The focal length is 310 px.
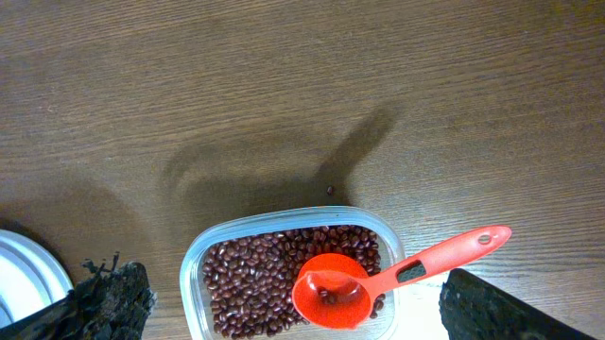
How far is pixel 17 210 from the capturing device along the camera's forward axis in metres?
0.295

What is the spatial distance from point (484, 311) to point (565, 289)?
299 millimetres

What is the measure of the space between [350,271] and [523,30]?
24.6 centimetres

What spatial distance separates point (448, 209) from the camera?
0.908 ft

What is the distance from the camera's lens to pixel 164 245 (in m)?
0.294

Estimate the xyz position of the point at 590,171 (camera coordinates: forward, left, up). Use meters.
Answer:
(0.268, -0.256, -0.002)

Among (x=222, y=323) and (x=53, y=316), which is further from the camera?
(x=222, y=323)

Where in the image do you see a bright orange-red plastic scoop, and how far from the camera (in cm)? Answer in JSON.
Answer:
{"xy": [331, 293], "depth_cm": 24.9}

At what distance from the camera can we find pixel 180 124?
0.278m

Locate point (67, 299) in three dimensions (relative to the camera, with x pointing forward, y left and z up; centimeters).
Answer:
(6.8, 5.2, -2.9)

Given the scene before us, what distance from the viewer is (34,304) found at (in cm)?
26.7

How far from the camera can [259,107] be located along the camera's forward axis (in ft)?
0.896

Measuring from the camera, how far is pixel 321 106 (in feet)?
0.887

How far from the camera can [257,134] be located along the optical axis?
0.276m

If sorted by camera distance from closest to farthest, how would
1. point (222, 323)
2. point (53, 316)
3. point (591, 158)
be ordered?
point (53, 316) → point (222, 323) → point (591, 158)

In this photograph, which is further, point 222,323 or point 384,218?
point 384,218

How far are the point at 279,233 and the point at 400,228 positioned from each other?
0.116 meters

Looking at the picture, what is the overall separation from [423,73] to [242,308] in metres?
0.246
